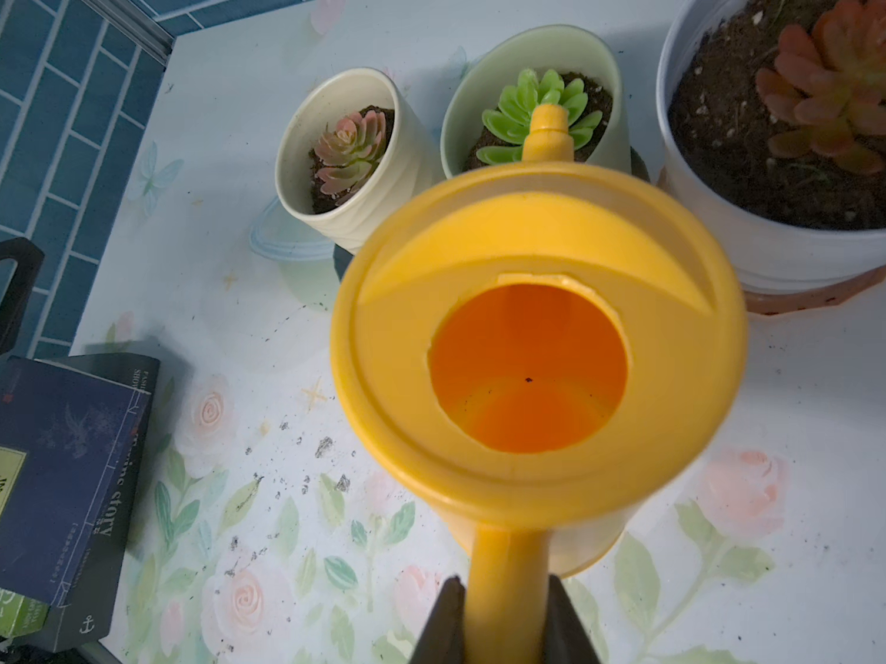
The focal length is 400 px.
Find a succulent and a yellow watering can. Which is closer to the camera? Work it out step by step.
Succulent: at (852, 82), depth ≈ 14.6 cm
Yellow watering can: at (503, 300), depth ≈ 10.1 cm
Compare the depths: 10.1 < 14.6
Closer to the camera: yellow watering can
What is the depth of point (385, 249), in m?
0.099
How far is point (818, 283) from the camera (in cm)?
17.8
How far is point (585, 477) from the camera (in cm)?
7.1
